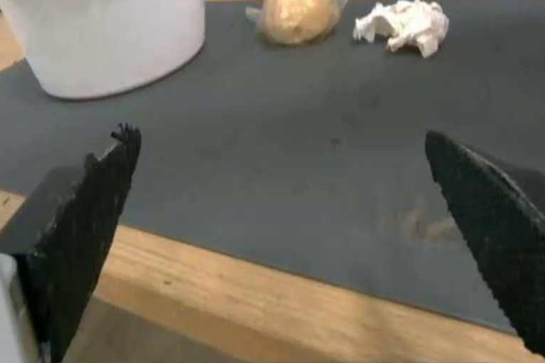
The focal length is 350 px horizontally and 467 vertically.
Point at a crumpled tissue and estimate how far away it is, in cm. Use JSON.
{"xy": [406, 23], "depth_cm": 34.1}
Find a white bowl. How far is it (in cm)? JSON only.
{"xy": [107, 18], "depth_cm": 30.7}
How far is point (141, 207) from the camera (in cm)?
23.4
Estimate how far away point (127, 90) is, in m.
0.350
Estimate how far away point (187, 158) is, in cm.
26.8
